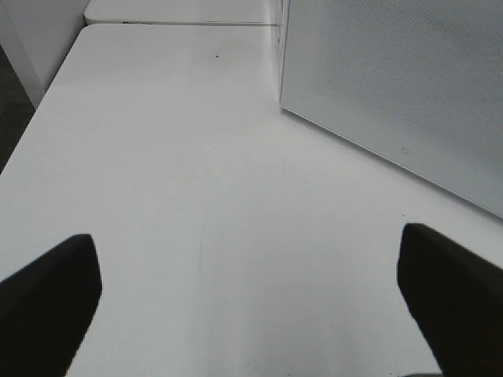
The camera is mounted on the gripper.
[request] Need to align with the white microwave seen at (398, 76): what's my horizontal and vertical correction? Answer in millimeters.
[reply] right by 153 mm and up by 23 mm
[request] Robot, how far forward along the tool axis is the white microwave from your fingertips? Answer in millimeters.
[reply] approximately 295 mm
